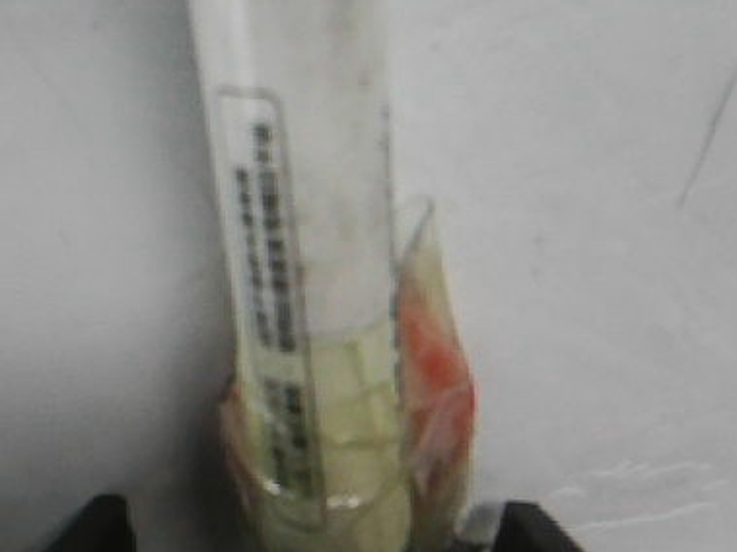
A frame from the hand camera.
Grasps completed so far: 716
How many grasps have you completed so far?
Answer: 716 grasps
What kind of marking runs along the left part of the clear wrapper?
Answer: Blurry dark print inside a thin outline
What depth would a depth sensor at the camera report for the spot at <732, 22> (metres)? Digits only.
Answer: 0.107
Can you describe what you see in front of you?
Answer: A blurry close-up shows a long item in clear plastic packaging with dark print, pale yellowish and red areas toward its lower end, lying on a whitish surface, with dark gripper tips at the bottom edge.
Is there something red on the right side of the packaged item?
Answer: Yes, there is
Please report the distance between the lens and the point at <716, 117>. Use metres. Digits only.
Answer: 0.111
